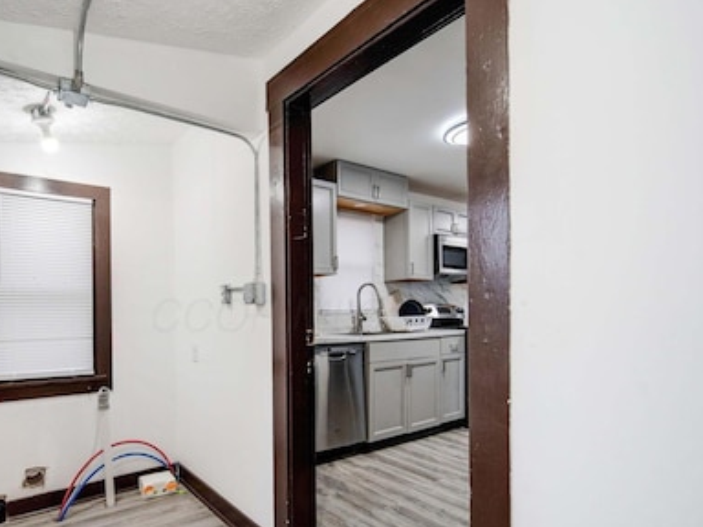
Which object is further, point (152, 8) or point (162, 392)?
point (162, 392)

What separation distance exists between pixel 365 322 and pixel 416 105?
2.21m

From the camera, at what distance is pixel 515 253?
1180 mm

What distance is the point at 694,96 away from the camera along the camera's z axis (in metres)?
0.99

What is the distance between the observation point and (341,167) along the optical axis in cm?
383

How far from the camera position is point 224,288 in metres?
2.21

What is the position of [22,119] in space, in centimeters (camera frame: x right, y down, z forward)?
(-168, -73, 191)

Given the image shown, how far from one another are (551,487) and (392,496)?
71.7 inches

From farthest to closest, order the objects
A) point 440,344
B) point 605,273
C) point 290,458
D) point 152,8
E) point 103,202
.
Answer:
point 440,344 > point 103,202 > point 290,458 > point 152,8 > point 605,273

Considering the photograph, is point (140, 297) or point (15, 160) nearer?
point (15, 160)

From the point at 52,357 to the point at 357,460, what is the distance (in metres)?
2.40

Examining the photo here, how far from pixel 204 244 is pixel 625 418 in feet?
7.11

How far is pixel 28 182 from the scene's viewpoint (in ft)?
7.27

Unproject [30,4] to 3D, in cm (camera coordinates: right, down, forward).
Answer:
(-110, -88, 133)

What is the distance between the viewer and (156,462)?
8.34 feet

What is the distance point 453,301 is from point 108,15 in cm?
475

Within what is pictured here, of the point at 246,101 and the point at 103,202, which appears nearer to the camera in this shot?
the point at 246,101

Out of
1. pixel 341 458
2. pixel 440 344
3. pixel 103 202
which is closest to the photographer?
pixel 103 202

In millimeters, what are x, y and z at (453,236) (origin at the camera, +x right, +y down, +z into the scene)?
(1015, -241, 4965)

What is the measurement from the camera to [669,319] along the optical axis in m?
0.97

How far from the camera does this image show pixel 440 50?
230cm

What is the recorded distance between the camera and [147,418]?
100 inches

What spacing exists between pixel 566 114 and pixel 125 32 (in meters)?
1.58
